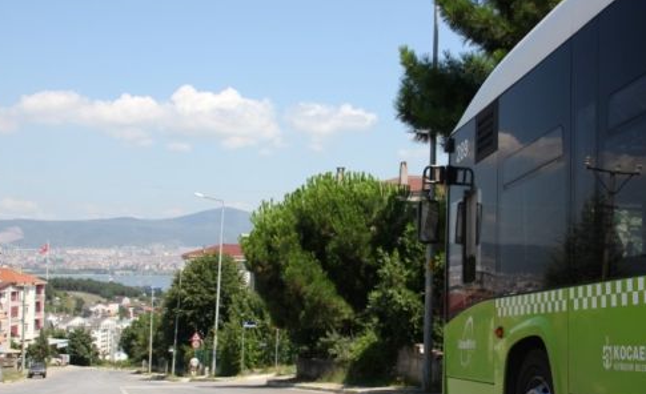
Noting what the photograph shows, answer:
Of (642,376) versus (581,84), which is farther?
(581,84)

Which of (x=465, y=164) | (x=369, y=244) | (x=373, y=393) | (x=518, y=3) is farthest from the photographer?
(x=369, y=244)

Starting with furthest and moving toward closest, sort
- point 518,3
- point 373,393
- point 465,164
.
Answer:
point 373,393, point 518,3, point 465,164

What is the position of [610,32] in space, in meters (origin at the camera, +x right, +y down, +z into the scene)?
(1.81, -1.03, 5.49)

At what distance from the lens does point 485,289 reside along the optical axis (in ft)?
25.4

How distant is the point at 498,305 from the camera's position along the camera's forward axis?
731cm

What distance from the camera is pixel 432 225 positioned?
360 inches

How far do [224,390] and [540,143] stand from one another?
25.2m

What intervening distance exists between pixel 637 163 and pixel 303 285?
86.9ft

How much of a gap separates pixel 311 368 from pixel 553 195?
31.5 meters

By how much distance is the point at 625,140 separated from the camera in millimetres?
5205

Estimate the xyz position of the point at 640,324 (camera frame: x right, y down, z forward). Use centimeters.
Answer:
(175, 70, 479)

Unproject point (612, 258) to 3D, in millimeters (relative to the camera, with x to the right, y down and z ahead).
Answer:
(1747, 374, 5259)

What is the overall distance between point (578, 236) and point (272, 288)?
28586 millimetres

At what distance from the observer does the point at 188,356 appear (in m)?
78.9

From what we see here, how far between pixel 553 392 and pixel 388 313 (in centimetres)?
2053

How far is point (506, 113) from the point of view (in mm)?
7437

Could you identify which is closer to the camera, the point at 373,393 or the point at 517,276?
the point at 517,276

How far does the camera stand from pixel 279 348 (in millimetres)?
53337

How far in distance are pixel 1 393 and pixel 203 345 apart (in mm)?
46425

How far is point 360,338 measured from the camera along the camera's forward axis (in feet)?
97.5

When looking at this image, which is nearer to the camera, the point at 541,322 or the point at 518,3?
the point at 541,322

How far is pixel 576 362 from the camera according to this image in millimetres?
5671
